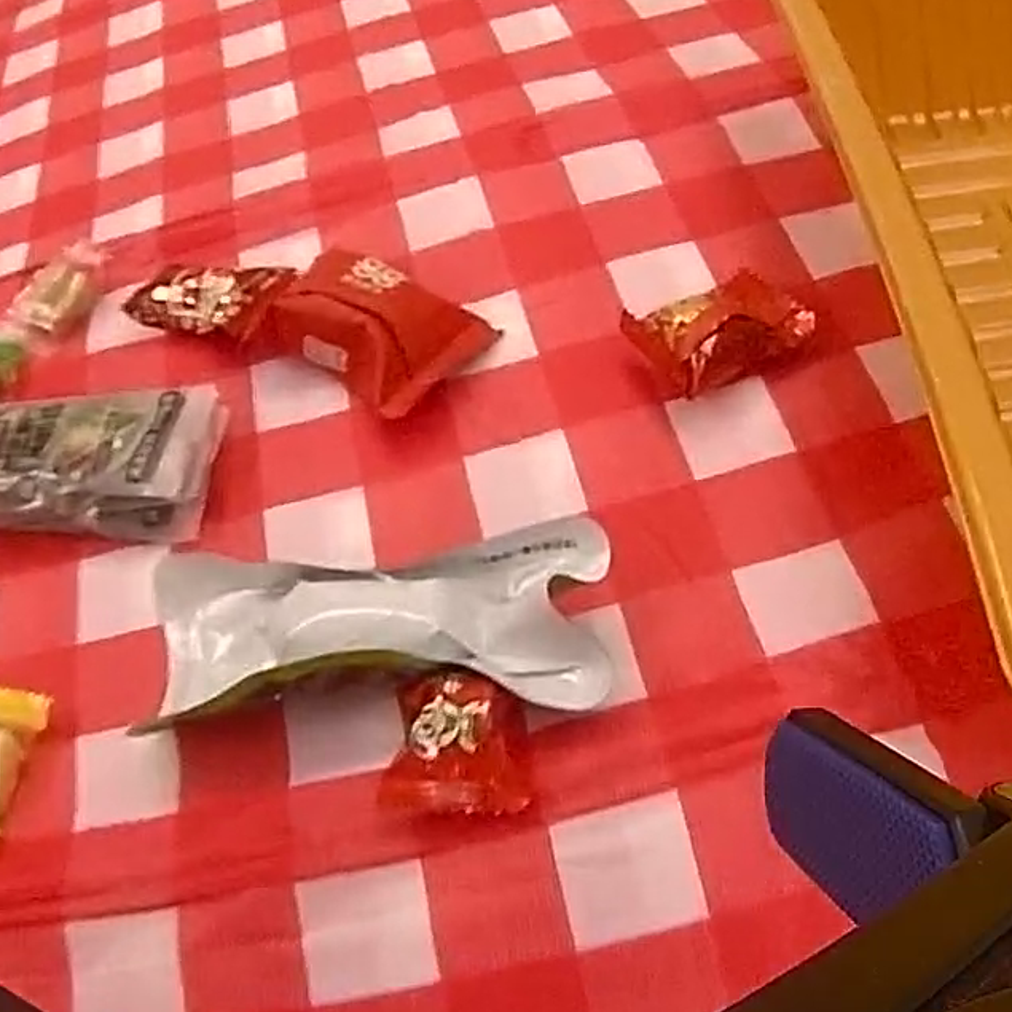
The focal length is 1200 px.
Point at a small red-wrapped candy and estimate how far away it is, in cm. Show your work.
Position in the image: (458, 764)
Edge pixels: (456, 671), (456, 815)
Size in the image = 815 - 671 = 144 px
True size ≈ 3.0 cm
Depth = focal length * true size / size in the image = 1200 * 3.0 / 144 = 25.0 cm
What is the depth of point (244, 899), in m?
0.24
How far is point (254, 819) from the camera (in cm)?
25.8
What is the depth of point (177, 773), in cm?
27.4
